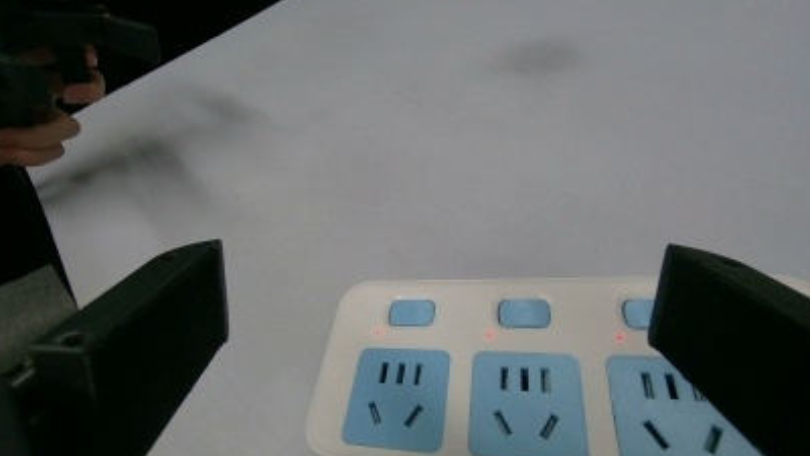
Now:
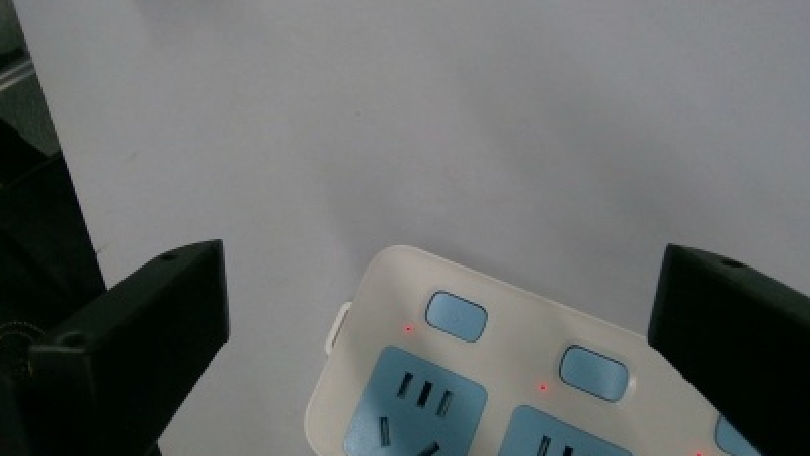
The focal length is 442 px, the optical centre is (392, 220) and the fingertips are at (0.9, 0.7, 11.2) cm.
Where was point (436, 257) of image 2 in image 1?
[388, 283]
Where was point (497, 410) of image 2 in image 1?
[460, 363]
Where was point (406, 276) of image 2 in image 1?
[369, 300]
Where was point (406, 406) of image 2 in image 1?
[388, 387]
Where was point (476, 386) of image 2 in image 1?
[439, 352]
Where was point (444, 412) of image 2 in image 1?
[419, 380]
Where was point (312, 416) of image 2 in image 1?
[313, 421]
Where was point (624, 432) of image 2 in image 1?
[561, 342]
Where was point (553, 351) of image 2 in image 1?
[489, 309]
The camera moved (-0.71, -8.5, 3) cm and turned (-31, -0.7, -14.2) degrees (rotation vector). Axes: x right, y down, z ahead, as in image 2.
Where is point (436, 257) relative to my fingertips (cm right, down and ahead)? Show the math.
Same point in image 1: (388, 283)
Lens distortion: small
Corrected for the turn = (388, 283) rotated by (31, 0.7, 14.2) degrees = (409, 34)
Shift in y = 34 − 257 = -223 px
Pixels from centre = 34 − 220 = -186 px
Depth = (focal length × move down − pixels from centre × move ahead) ÷ shift = (442 × (-8.5) − (-186) × 3) ÷ (-223) = (-3757 − (-558)) ÷ (-223) = -3199 ÷ (-223) = 14.3 cm
Right of the camera = (x − centre x) × depth ÷ focal length = (436 − 392) × 14.3 ÷ 442 = 1.4 cm
Down from the camera = (y − centre y) × depth ÷ focal length = (257 − 220) × 14.3 ÷ 442 = 1.2 cm
Offset = (right, down, depth) − fingertips = (1.4, 1.2, 14.3) − (0.9, 0.7, 11.2) = (0.5, 0.5, 3.1) cm
Between the fingers? no
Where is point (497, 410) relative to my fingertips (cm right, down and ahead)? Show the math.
Same point in image 1: (460, 363)
Lens distortion: small
Corrected for the turn = (460, 363) rotated by (31, 0.7, 14.2) degrees = (457, 133)
Shift in y = 133 − 410 = -277 px
Pixels from centre = 133 − 220 = -87 px
Depth = (focal length × move down − pixels from centre × move ahead) ÷ shift = (442 × (-8.5) − (-87) × 3) ÷ (-277) = (-3757 − (-261)) ÷ (-277) = -3496 ÷ (-277) = 12.6 cm
Right of the camera = (x − centre x) × depth ÷ focal length = (497 − 392) × 12.6 ÷ 442 = 3.0 cm
Down from the camera = (y − centre y) × depth ÷ focal length = (410 − 220) × 12.6 ÷ 442 = 5.4 cm
Offset = (right, down, depth) − fingertips = (3.0, 5.4, 12.6) − (0.9, 0.7, 11.2) = (2.1, 4.7, 1.4) cm
Between the fingers? no
